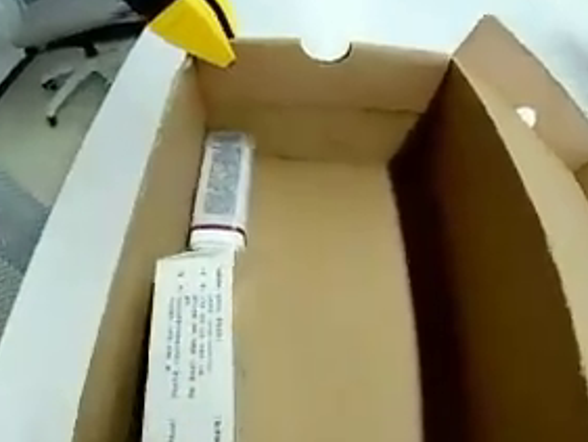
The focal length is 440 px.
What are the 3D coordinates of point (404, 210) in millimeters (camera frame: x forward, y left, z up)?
(271, -70, 8)

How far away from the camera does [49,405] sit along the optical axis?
0.578 feet

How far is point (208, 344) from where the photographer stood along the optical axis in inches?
5.06

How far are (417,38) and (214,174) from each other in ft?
1.141

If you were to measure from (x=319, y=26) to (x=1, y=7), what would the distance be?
4.979ft

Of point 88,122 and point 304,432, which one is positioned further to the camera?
point 88,122

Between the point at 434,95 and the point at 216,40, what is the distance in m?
0.130

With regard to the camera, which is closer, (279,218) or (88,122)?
(279,218)

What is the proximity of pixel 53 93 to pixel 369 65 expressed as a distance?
75.16 inches

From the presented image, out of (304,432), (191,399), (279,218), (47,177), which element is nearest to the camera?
(191,399)

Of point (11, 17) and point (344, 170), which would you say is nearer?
point (344, 170)

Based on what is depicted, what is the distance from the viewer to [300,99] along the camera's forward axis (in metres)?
0.260

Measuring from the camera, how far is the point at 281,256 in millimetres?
242

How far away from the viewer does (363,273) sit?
0.784 feet

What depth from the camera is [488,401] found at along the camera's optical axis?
0.167 meters

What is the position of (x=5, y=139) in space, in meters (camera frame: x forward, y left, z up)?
(1.528, 1.152, 0.395)

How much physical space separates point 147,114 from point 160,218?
0.193 metres

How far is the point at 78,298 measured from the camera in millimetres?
218

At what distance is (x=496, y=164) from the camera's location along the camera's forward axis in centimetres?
19.1

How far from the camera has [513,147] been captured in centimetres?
19.1

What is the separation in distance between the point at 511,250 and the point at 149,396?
15.3 centimetres

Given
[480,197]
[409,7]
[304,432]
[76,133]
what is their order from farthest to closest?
[76,133] > [409,7] > [480,197] > [304,432]

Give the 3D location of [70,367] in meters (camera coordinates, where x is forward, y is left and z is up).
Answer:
(0.190, 0.111, -0.072)
